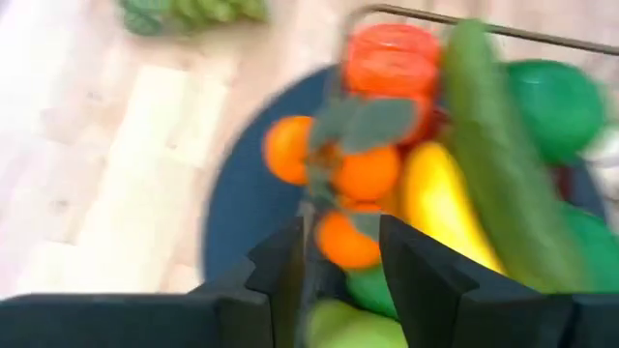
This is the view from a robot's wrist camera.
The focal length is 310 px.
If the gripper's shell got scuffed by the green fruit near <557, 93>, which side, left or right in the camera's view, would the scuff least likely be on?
left

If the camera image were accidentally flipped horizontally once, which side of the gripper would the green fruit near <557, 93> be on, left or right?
left

